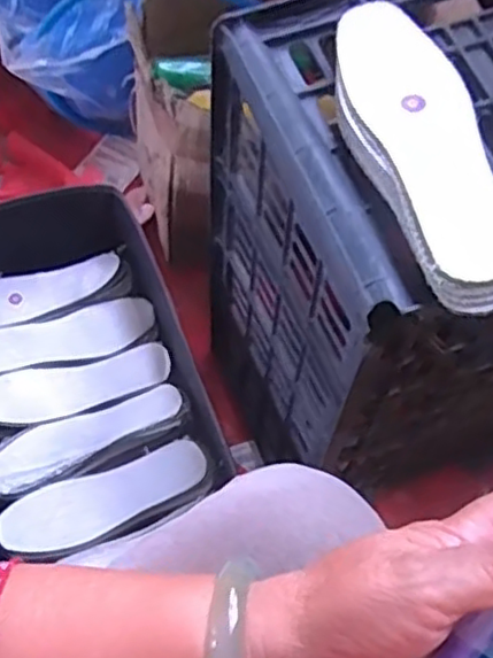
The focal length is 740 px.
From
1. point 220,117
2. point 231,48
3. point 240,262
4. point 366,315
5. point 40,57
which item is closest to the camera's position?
point 366,315

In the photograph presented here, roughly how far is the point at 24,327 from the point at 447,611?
0.732 metres

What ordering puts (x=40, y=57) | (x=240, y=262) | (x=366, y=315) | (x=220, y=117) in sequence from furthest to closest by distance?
1. (x=40, y=57)
2. (x=240, y=262)
3. (x=220, y=117)
4. (x=366, y=315)

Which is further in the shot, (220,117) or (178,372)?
(178,372)

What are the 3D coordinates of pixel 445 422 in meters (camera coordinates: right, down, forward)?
(0.187, 0.090, 0.719)

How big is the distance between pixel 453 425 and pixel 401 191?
0.316 m

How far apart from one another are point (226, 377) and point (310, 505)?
545 mm

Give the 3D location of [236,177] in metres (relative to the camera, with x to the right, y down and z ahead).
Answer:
(-0.011, -0.128, 0.677)

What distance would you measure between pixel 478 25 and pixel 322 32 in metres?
0.113

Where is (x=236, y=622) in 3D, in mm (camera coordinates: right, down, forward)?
(-3, 111, 268)

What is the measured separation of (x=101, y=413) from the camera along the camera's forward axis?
80.7 centimetres

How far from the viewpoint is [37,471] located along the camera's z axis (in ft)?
2.513

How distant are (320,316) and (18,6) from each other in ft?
2.256

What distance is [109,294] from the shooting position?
3.017ft

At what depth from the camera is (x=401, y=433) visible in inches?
28.00

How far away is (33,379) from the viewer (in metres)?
0.844

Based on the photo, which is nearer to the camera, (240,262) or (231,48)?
(231,48)

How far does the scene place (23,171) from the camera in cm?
112.9

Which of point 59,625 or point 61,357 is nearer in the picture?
point 59,625

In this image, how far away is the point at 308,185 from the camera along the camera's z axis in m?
0.509

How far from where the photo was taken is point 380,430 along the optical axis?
2.239 feet

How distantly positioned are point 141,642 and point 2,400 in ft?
1.985

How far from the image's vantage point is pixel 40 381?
841 millimetres
